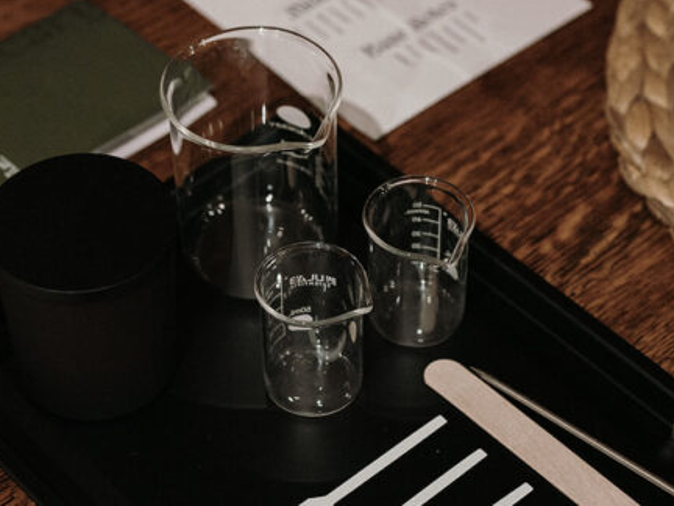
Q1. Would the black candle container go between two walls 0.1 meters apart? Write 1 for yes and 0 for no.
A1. 1

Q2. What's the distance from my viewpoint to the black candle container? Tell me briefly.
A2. Maybe 0.724 meters.

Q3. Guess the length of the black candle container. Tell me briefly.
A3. I make the black candle container about 0.097 meters.

